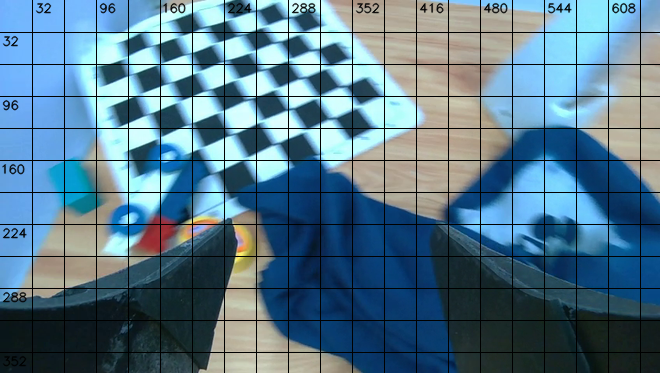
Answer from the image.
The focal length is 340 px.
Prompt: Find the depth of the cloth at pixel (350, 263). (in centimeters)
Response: 28.2 cm

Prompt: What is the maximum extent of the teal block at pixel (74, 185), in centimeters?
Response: 5.7 cm

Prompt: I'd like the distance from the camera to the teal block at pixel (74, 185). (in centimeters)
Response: 32.1 cm

